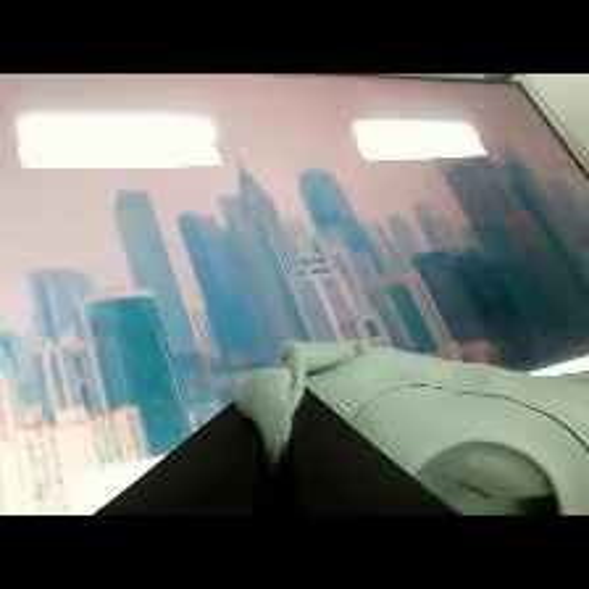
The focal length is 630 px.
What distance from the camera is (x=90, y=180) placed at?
0.768 metres

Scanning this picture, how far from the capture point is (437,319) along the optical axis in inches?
33.76

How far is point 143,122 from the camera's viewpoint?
0.849 m

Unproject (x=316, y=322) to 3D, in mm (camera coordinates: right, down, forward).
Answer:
(52, 21, 778)

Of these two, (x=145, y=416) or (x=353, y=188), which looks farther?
(x=353, y=188)

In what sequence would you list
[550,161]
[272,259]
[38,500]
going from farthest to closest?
[550,161], [272,259], [38,500]

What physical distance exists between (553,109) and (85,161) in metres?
0.944

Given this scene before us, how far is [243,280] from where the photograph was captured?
773mm

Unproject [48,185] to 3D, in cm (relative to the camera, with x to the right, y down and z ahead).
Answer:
(-26.5, -14.0, 74.3)

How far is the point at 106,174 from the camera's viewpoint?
781 mm

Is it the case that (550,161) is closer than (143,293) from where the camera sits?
No

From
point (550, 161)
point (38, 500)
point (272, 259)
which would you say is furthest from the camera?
point (550, 161)

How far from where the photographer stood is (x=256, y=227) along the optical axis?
824mm

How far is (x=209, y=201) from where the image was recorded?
81.8 centimetres

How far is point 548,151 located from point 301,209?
58.4 centimetres

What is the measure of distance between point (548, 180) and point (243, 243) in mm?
635

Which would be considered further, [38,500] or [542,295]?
[542,295]

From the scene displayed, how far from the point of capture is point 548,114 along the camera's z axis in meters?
1.243

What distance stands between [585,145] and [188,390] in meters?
0.967

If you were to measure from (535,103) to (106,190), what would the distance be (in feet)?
2.976

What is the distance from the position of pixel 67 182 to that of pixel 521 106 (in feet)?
2.959

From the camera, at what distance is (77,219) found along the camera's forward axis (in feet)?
2.403

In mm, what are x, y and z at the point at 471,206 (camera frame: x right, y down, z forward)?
(316, -157, 1009)
